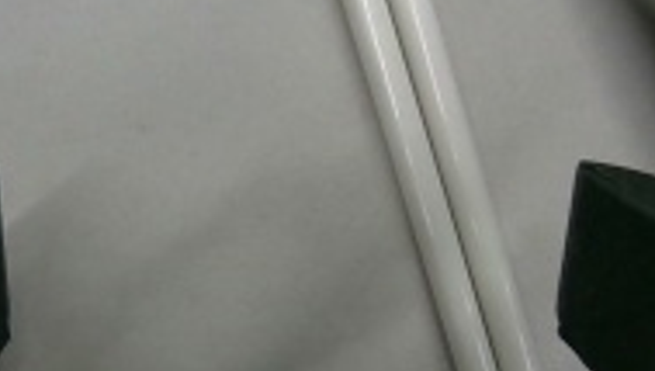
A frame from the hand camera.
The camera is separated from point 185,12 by 12cm.
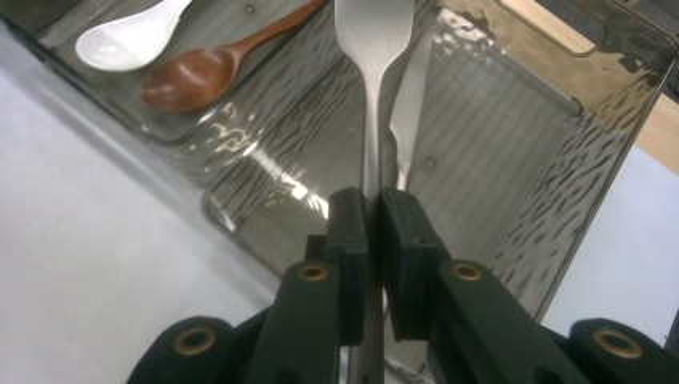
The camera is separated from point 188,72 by 22cm.
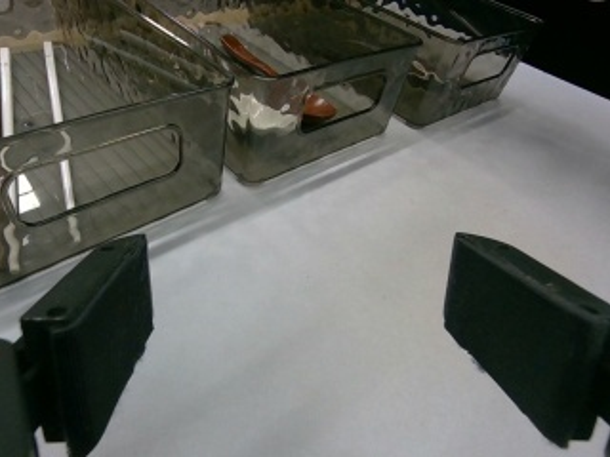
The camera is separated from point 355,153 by 33cm.
